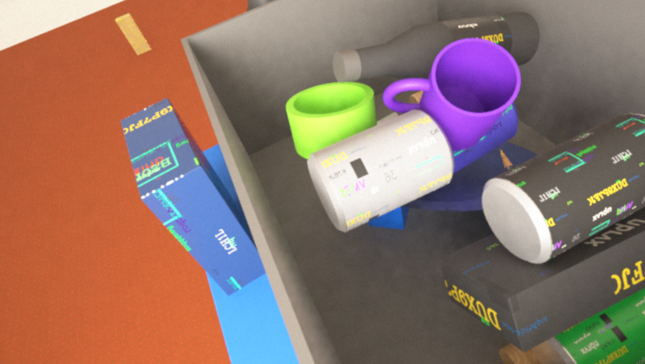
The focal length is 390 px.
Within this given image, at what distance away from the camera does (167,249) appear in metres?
1.619

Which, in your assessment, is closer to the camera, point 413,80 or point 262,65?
point 413,80

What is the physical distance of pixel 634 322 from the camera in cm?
27.7

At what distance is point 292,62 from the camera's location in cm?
60.7

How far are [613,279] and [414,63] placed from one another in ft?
0.813

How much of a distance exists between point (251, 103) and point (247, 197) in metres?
0.361

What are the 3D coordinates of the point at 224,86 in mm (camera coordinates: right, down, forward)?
(-145, -142, 590)

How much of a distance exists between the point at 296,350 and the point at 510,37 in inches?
15.14

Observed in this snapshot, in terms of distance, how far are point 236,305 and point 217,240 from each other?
0.333 ft

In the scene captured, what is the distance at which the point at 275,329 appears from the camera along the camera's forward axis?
0.458m

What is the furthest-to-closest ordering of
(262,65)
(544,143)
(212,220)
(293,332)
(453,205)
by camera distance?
(262,65), (544,143), (212,220), (453,205), (293,332)

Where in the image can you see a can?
[381, 168]

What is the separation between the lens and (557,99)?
49.0 centimetres

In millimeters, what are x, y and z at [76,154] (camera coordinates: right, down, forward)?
(-1410, -159, 2307)

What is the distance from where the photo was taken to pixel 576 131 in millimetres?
485

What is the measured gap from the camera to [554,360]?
301mm

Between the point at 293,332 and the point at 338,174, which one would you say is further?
the point at 338,174

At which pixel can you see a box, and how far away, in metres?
(190,196), 0.393 metres

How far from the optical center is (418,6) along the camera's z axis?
63.1cm

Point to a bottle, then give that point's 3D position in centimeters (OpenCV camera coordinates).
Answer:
(432, 38), at (10.9, -14.1, 38.5)
